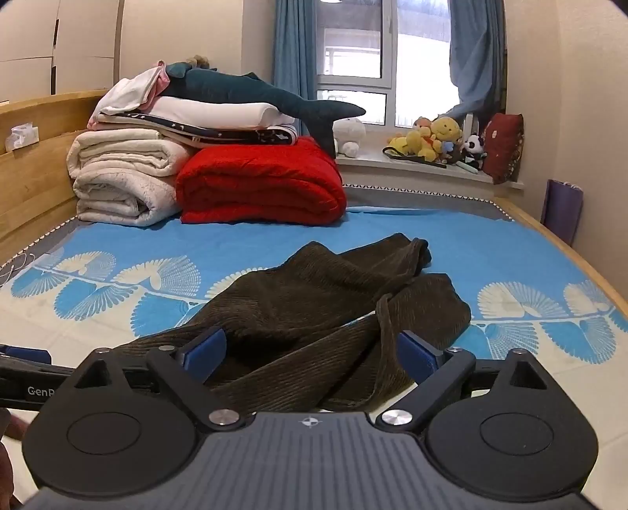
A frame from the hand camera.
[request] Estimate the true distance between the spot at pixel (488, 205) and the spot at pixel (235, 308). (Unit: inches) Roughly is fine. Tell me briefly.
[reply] Best guess: 58 inches.
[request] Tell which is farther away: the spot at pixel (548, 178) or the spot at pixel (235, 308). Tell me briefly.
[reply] The spot at pixel (548, 178) is further away.
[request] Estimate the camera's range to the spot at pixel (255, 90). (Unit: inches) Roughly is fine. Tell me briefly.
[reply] That's 40 inches.
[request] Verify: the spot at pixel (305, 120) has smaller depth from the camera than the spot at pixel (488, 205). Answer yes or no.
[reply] yes
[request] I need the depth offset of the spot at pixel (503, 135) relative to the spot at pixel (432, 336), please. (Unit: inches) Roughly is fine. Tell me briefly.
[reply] That's about 27 inches.
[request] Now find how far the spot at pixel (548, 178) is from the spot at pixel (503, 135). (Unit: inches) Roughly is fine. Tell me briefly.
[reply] I get 14 inches.
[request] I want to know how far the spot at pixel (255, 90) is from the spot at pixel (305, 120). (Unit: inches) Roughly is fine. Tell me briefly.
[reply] About 10 inches, straight-line.
